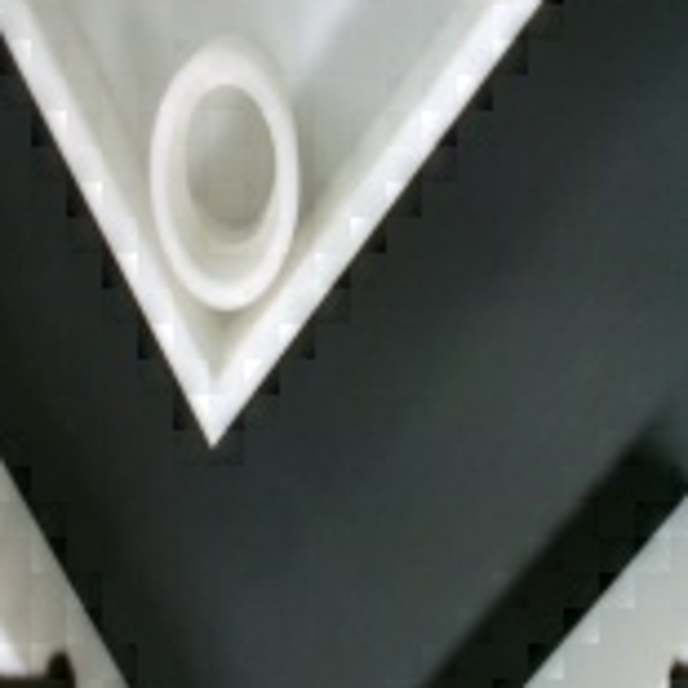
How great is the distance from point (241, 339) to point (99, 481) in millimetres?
60

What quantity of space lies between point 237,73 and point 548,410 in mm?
103

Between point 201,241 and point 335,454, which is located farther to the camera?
point 335,454

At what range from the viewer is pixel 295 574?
20.1 cm

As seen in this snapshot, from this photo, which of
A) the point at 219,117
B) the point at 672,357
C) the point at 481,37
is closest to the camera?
the point at 481,37

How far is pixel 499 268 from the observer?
0.190 m

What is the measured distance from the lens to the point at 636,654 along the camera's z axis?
19.1cm

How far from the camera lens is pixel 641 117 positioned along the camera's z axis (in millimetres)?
187

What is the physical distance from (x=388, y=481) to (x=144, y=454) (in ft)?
0.224

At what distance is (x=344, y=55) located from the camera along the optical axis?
17.7 cm

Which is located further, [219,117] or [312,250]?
[219,117]

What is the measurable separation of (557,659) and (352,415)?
0.240 feet

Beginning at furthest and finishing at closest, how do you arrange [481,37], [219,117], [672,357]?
[672,357], [219,117], [481,37]

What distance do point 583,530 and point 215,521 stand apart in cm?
10.6

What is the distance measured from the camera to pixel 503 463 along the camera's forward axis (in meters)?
0.200

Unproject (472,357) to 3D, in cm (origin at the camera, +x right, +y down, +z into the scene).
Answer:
(3.5, 0.2, 19.4)

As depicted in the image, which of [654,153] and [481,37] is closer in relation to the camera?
[481,37]

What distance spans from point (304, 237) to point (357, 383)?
0.110ft

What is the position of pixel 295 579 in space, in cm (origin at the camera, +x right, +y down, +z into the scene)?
(-1.4, 3.8, 20.1)

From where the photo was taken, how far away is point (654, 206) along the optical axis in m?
0.191

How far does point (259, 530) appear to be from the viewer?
198 millimetres

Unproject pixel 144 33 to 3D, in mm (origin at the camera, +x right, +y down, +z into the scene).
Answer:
(-49, -43, 173)

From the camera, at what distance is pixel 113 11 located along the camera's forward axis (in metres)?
0.171
